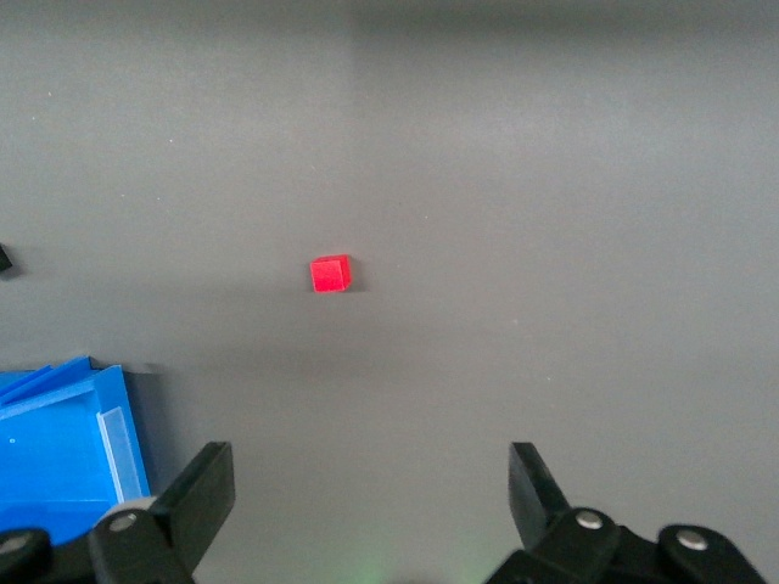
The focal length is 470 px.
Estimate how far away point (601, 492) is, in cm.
61.8
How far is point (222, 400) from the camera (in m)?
0.63
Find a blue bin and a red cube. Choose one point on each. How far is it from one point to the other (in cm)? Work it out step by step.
Blue bin: pixel (116, 426), depth ~ 58.6 cm
Red cube: pixel (330, 274), depth ~ 53.1 cm
Offset across the image ~ 33.5 cm
Depth offset = 58.6 - 53.1 = 5.5 cm
Straight-line distance = sqrt(offset across the image**2 + depth offset**2) = sqrt(33.5**2 + 5.5**2) = 33.9 cm
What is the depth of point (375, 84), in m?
0.51
